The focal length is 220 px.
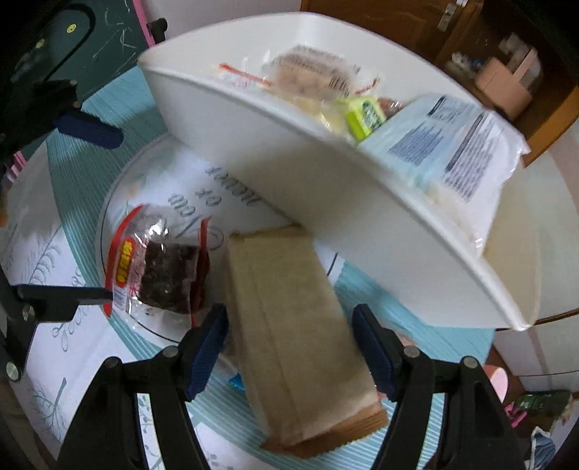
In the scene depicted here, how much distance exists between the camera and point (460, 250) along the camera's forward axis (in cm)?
6.5

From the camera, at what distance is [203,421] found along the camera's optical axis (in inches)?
3.97

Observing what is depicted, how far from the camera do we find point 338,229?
0.398 feet

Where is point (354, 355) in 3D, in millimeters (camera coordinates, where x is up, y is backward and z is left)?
(-47, -87, -29)

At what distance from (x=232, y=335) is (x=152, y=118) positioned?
0.23m

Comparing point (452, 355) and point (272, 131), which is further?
point (452, 355)

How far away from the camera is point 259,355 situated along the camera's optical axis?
87mm

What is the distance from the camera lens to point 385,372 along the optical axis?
62 mm

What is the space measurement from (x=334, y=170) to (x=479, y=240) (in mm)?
111

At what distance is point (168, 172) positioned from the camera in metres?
0.15

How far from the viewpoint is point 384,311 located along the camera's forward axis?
14.1cm

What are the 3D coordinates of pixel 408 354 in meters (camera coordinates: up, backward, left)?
(-0.037, -0.063, -0.041)

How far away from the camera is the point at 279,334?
0.10 meters

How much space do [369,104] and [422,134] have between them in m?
0.06

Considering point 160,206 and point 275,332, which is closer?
point 275,332

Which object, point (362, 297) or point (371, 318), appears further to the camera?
point (362, 297)

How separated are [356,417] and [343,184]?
100 millimetres

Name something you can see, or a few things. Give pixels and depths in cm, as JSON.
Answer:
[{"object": "tan paper-wrapped block", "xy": [293, 340], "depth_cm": 9.4}]
